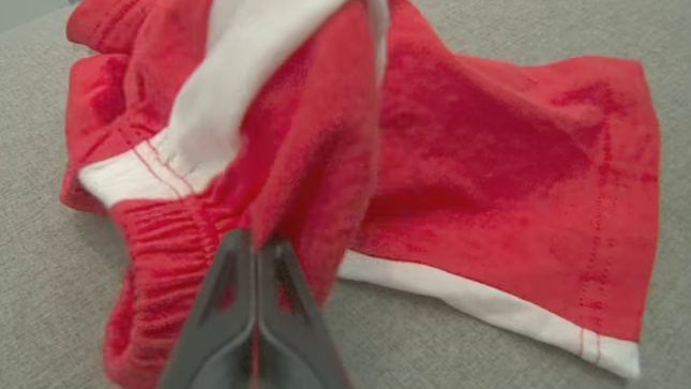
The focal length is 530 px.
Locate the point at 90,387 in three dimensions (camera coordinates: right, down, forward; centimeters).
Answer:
(-7.8, 6.0, 14.8)

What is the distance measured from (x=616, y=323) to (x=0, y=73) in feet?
1.091

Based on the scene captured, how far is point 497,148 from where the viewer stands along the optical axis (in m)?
0.194

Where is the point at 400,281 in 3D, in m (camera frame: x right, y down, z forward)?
(0.018, 0.029, 0.178)

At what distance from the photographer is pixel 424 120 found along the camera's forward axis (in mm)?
181

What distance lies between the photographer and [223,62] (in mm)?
108

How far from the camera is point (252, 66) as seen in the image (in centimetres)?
10.4

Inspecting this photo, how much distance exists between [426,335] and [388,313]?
0.014 m

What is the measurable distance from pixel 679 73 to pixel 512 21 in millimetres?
80

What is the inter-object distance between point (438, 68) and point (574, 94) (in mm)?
69

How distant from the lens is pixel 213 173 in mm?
119

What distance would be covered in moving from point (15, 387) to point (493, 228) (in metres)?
0.168

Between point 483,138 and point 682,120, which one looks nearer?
point 483,138

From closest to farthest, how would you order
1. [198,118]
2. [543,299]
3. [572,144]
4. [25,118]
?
[198,118]
[543,299]
[572,144]
[25,118]

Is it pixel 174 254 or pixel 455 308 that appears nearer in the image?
pixel 174 254

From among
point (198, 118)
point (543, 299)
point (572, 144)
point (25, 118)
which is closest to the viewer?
point (198, 118)

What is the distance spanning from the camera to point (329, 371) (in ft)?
0.232

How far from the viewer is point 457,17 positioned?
30.8 centimetres

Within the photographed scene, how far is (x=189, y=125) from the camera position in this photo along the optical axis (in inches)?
4.66

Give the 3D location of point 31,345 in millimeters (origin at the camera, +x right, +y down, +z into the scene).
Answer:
(-104, 50, 156)

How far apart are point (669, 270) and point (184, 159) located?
17.1 centimetres

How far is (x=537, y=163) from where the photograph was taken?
201 millimetres

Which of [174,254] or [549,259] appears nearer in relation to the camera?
[174,254]
